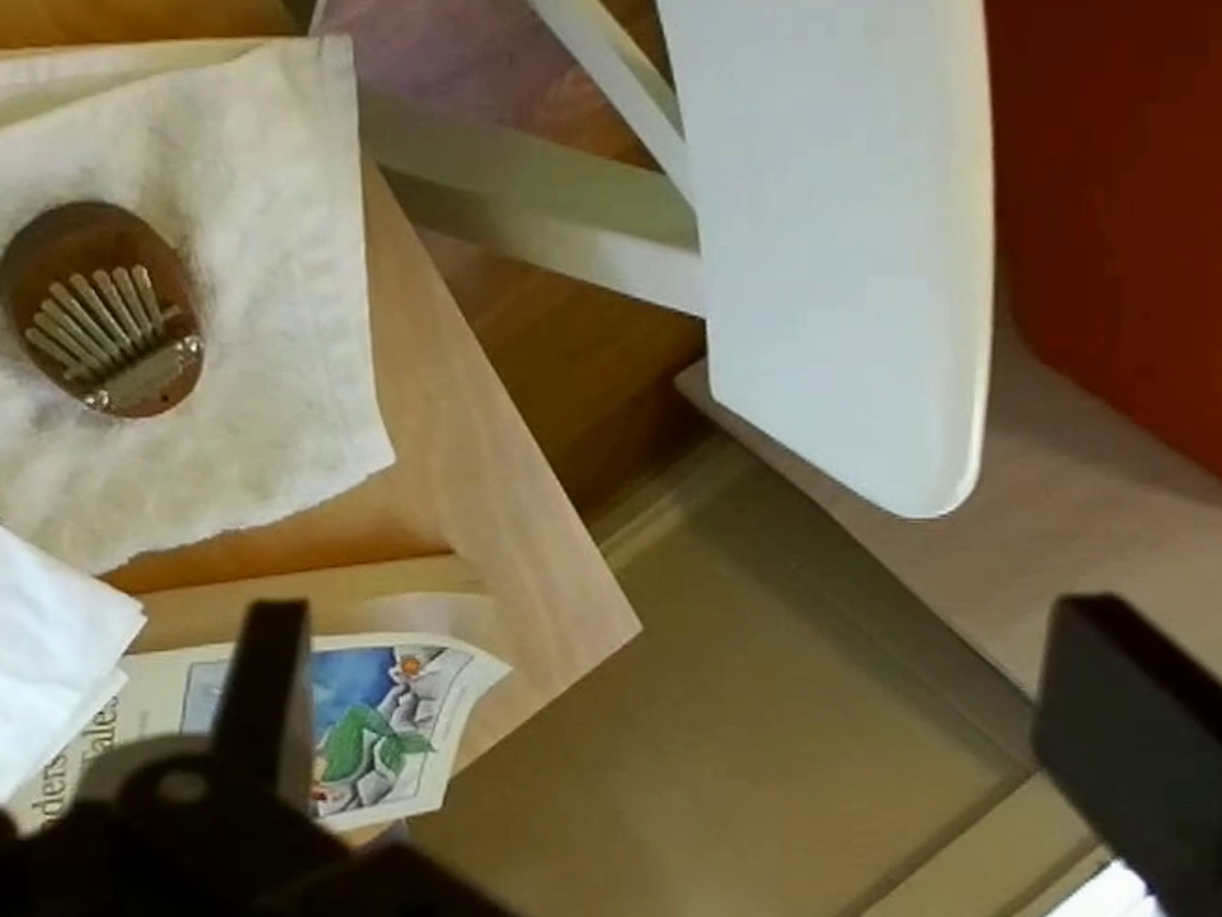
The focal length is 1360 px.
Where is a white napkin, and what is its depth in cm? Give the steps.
Position in the image: (192, 131)
Edges: (84, 49), (138, 554)
Apparent size = √((138 - 84)² + (554 - 49)²) = 508 px
Real size ≈ 16.2 cm
Distance from the camera = focal length × real size / apparent size = 1360 × 16.2 / 508 = 43.4 cm
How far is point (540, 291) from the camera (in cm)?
143.7
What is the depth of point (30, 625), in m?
0.45
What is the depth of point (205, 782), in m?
0.12
